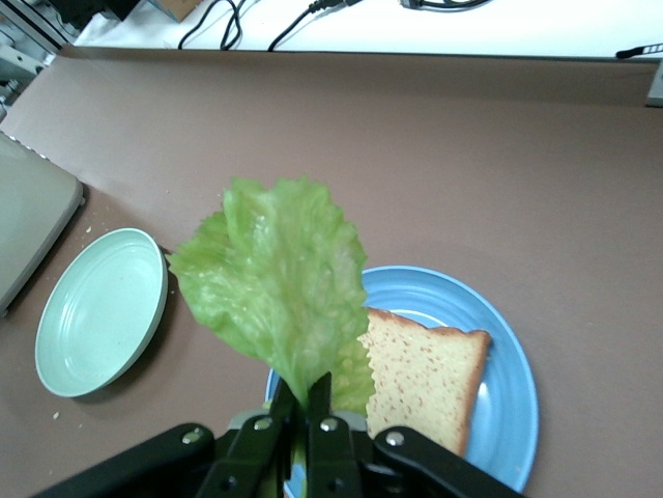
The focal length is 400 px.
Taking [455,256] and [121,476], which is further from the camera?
[455,256]

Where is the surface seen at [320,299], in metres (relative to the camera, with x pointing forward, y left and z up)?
(0.148, 0.005, -0.018)

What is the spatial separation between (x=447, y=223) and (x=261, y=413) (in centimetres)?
26.1

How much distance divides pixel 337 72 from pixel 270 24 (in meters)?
0.198

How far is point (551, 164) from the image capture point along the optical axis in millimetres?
334

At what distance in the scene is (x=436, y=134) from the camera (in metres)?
0.394

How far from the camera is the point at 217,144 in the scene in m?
0.534

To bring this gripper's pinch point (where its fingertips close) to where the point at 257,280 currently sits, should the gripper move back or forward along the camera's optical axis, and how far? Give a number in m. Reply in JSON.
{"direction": "back", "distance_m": 0.026}

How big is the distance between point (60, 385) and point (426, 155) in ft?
1.492

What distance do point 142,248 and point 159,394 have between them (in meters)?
0.176

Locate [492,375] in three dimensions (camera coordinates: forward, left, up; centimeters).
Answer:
(27.5, -10.9, -8.5)

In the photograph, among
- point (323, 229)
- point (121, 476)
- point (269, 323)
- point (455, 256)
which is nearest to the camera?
point (121, 476)

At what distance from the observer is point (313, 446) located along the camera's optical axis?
4.22 inches

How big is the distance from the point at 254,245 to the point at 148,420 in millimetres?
338

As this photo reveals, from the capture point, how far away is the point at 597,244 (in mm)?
294

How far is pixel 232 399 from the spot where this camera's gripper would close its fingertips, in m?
0.228

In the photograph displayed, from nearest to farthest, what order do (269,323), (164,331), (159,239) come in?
1. (269,323)
2. (164,331)
3. (159,239)

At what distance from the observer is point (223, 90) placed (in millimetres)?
583

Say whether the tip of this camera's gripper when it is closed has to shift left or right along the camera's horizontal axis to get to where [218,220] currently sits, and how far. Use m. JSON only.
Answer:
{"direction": "left", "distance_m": 0.033}

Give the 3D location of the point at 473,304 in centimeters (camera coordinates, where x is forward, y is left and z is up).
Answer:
(28.5, -9.9, -3.8)

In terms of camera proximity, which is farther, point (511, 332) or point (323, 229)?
point (511, 332)

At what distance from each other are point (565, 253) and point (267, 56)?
47.7cm

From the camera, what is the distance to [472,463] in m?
0.257

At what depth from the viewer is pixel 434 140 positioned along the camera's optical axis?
0.392 metres

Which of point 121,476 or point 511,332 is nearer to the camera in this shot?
point 121,476

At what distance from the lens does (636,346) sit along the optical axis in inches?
10.19

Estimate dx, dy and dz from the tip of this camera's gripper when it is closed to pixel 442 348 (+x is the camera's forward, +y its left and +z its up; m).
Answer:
(0.114, -0.086, -0.008)
